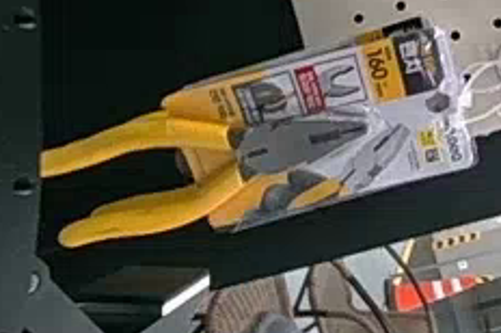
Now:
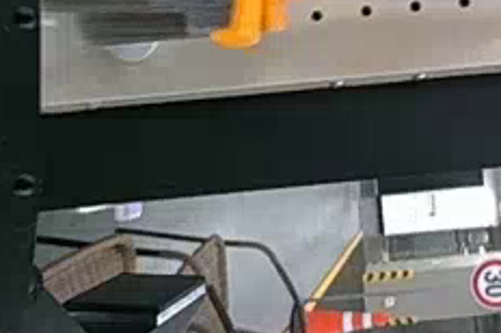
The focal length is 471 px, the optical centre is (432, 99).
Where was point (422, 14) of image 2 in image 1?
out of view
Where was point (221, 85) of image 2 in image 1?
out of view
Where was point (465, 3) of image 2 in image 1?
out of view
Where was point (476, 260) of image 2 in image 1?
out of view
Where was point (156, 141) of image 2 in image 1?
out of view
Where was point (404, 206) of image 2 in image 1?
hidden
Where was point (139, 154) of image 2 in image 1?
out of view
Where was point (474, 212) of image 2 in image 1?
out of view
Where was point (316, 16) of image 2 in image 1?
out of view
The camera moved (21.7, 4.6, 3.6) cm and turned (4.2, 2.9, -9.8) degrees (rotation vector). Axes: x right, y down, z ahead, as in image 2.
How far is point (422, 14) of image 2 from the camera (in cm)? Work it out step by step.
Same point in image 1: out of view, so can't triangulate
Estimated depth ≈ 27.6 cm
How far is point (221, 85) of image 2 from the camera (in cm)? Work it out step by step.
Same point in image 1: out of view, so can't triangulate
Estimated depth ≈ 27.4 cm
